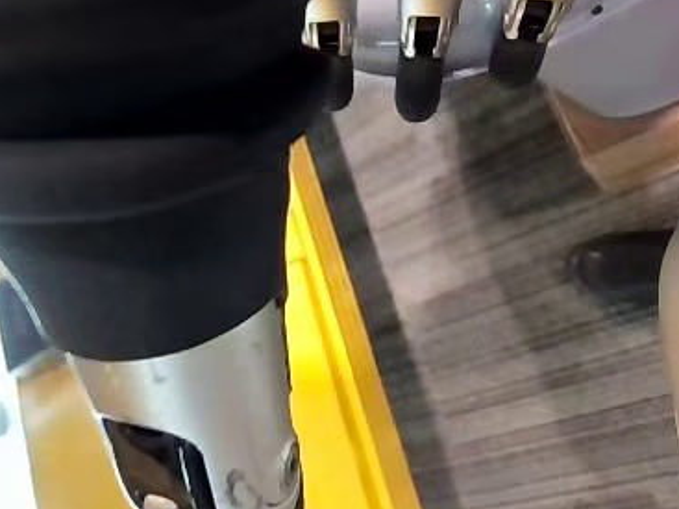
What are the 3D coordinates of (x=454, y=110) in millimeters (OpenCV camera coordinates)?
(131, -165, 634)

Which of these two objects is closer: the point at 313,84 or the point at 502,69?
the point at 313,84

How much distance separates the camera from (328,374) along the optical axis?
1.675ft

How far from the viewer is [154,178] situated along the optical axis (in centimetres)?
5.0

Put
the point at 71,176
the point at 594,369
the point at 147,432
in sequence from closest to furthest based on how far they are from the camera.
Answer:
1. the point at 71,176
2. the point at 147,432
3. the point at 594,369

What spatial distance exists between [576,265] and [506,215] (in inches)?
3.40

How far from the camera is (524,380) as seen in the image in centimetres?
59.6

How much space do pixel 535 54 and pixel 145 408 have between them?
5.51 inches

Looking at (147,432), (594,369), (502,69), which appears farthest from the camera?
(594,369)

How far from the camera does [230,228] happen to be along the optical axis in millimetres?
61

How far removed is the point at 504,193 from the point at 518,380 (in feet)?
0.647

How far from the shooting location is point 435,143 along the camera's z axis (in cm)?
64.6

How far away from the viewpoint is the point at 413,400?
656 mm

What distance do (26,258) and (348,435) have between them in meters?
0.464

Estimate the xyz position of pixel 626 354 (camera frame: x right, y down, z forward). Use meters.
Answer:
(0.274, 0.095, 0.548)

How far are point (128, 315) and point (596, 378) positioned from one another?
22.89 inches

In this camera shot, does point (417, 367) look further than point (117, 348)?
Yes

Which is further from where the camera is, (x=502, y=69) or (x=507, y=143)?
(x=507, y=143)

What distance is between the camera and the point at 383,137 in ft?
2.231

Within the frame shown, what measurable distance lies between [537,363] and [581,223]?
151 millimetres

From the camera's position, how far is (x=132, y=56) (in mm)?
46

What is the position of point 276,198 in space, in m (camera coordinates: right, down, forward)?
(-0.007, -0.007, 0.066)

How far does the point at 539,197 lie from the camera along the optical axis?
1.926ft
